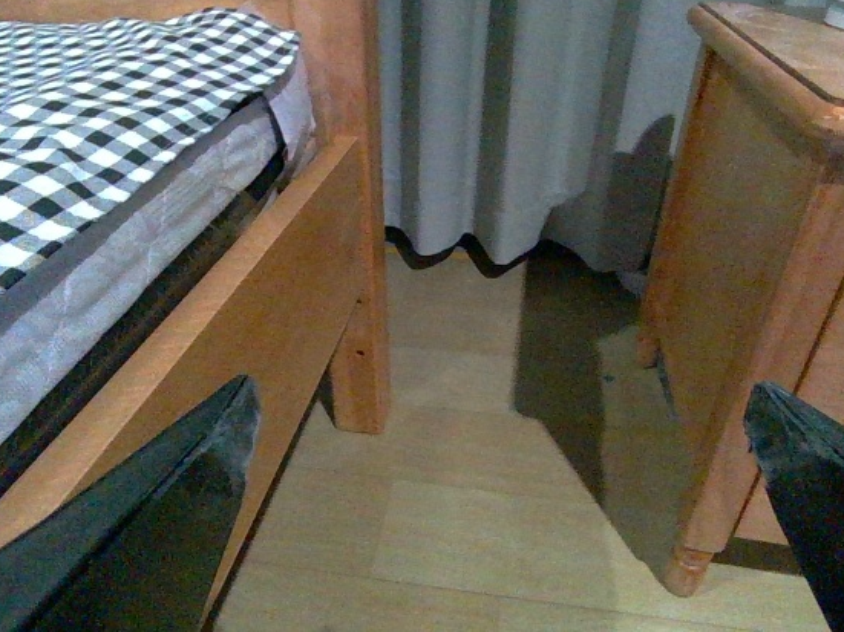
Looking at the image, is the nightstand near <783, 204> situated on the gripper's left or right?
right
how far left-right is the checked mattress near <92, 97> relative to the hand
Give it in inches.
left by 7.7 inches
how far in front of the tool tip is the checked mattress near <92, 97>, along the approach
Give it in inches.
about 9.7 inches
With 4.9 inches more along my pointing direction, would I still be short of the nightstand near <783, 204>? (Y/N)
Y
